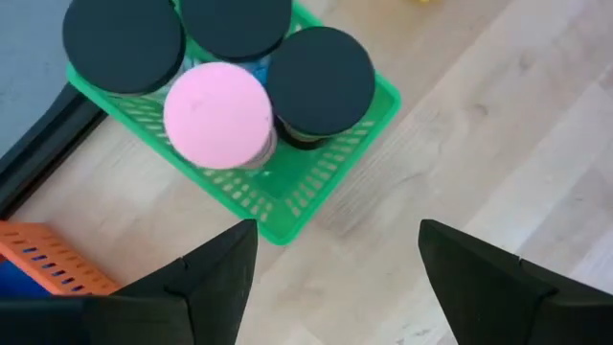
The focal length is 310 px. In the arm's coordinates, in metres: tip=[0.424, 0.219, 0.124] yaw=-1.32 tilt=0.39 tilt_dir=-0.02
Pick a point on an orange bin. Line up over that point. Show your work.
Orange bin: at (36, 250)
Spot straight below the gripper: (313, 213)
Gap right in the image ≈ -0.169 m
Gap up in the image ≈ -0.025 m
Image right, in the arm's axes = (cos(yaw), sin(yaw)) = (cos(-1.32), sin(-1.32)) = (0.248, -0.969)
Image up, in the arm's axes = (-sin(yaw), cos(yaw)) = (0.969, 0.248)
Move = gap right · image right + gap up · image up = -0.169 · (0.248, -0.969) + (-0.025) · (0.969, 0.248) = (-0.066, 0.158) m
Target = tip + move = (0.424, 0.219) + (-0.066, 0.158) = (0.358, 0.377) m
Length of the move = √((-0.066)² + 0.158²) = 0.171 m
Already lined up (within 0.02 m)? 0.171 ≥ 0.02, so no
